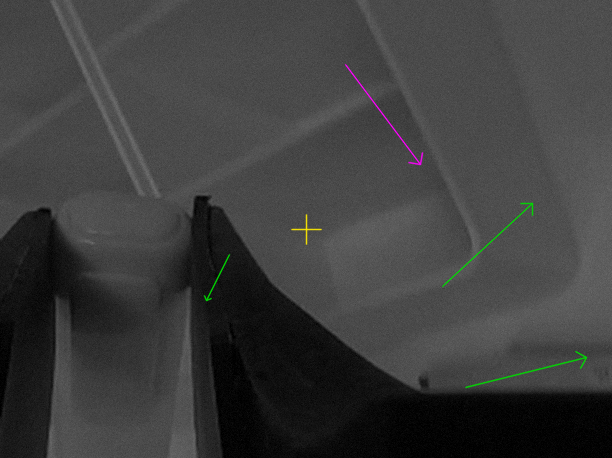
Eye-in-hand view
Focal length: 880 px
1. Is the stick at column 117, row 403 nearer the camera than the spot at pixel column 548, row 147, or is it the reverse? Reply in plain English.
Weighing the stick at column 117, row 403 against the spot at pixel column 548, row 147 for camera distance, the nearer is the stick at column 117, row 403.
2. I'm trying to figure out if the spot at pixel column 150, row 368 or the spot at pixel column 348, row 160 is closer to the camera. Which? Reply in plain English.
In the comparison between the spot at pixel column 150, row 368 and the spot at pixel column 348, row 160, the closer to the camera is the spot at pixel column 150, row 368.
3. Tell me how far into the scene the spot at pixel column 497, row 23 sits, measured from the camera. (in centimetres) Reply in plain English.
The spot at pixel column 497, row 23 appears at a camera distance of 31.7 cm.
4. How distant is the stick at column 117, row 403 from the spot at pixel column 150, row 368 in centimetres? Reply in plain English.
Between the spot at pixel column 150, row 368 and the stick at column 117, row 403, the distance is 1.2 cm.
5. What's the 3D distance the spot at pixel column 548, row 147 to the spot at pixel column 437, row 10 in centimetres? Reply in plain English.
The real-world distance between the spot at pixel column 548, row 147 and the spot at pixel column 437, row 10 is approximately 6.6 cm.
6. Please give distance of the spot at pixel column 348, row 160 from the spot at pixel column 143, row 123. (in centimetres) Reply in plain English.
The spot at pixel column 348, row 160 and the spot at pixel column 143, row 123 sit about 6.8 cm from each other.
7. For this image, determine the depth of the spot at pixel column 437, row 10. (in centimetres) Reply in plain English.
Looking through the camera, the spot at pixel column 437, row 10 is about 27.1 cm away.
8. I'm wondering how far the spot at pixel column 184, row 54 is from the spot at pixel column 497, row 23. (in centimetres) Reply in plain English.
The segment joining the spot at pixel column 497, row 23 and the spot at pixel column 184, row 54 has a length of 11.1 cm.
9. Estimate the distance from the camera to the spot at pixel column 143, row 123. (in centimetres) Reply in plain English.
The spot at pixel column 143, row 123 appears at a camera distance of 28.6 cm.
